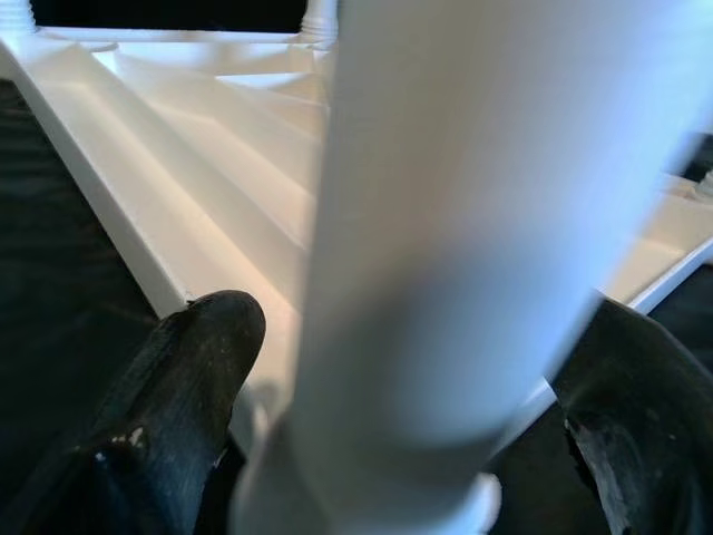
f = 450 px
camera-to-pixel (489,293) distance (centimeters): 6
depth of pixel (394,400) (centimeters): 7
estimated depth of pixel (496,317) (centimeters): 6
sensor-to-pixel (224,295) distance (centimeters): 9
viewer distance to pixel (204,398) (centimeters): 7
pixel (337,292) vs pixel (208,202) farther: pixel (208,202)
